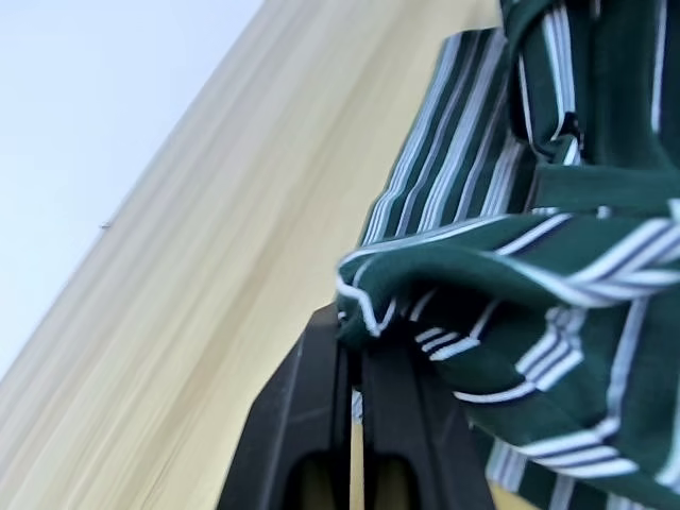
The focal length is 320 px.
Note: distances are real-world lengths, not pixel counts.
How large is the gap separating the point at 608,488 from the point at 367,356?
0.104 m

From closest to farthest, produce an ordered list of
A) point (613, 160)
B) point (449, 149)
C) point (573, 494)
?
1. point (573, 494)
2. point (613, 160)
3. point (449, 149)

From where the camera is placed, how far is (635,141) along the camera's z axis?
157 mm

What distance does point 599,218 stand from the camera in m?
0.121

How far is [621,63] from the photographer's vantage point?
17.0 cm

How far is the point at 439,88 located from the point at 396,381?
0.271m

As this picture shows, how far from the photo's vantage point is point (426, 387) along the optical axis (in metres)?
0.061

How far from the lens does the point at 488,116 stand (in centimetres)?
21.3

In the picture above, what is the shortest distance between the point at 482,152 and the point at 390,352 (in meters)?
0.183

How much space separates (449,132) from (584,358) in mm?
171

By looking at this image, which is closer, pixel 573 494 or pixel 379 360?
pixel 379 360

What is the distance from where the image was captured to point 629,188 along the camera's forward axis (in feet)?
0.474

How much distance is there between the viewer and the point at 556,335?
12.1 centimetres

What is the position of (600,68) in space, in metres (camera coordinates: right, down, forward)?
(0.139, -0.113, 0.174)

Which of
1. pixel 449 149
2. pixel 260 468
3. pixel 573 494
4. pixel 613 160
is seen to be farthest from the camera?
pixel 449 149

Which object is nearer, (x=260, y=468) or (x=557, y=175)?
(x=260, y=468)

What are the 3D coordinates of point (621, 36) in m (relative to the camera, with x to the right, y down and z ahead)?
(0.153, -0.133, 0.174)

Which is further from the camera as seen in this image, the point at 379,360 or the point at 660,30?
the point at 660,30

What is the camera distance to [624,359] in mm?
119

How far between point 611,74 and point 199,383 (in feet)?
1.141

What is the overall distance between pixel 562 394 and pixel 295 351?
0.106 metres

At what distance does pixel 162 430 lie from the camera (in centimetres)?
26.9

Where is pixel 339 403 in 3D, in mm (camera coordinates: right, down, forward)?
(-1, 23, 58)
